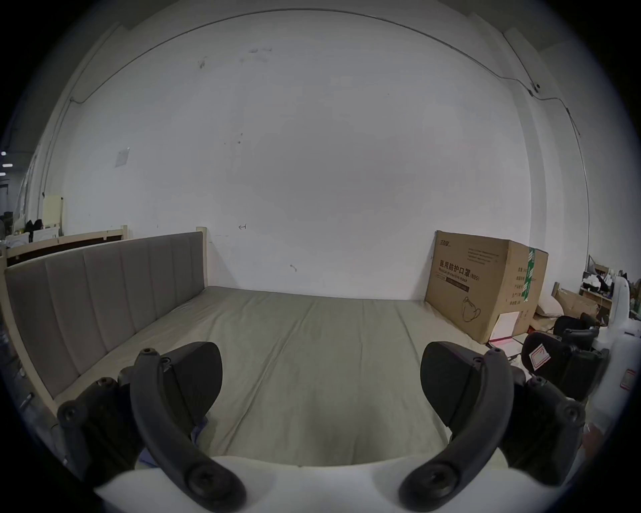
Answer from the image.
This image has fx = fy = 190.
(1) How far back from the lens is the spot at [286, 242]?
Solution: approx. 1114 millimeters
(2) From where this photo was taken, how far away is the spot at [434, 173]?
Solution: approx. 1064 millimeters
(3) What is the distance between the spot at [274, 195] and the spot at [206, 171], measured point to point?
Solution: approx. 510 millimeters
(4) From where this photo was taken, how far away is the spot at [308, 242]?
Solution: approx. 1120 millimeters
(5) please estimate depth for the spot at [206, 171]
Solution: approx. 1006 millimeters
(6) Give the depth of the spot at [274, 195] relative to the camera.
Solution: approx. 1063 millimeters
(7) Please report the distance between the lens and the spot at [169, 218].
Solution: approx. 1033 millimeters
(8) How much distance separates the camera from the spot at [278, 252]?
Solution: approx. 1123 millimeters
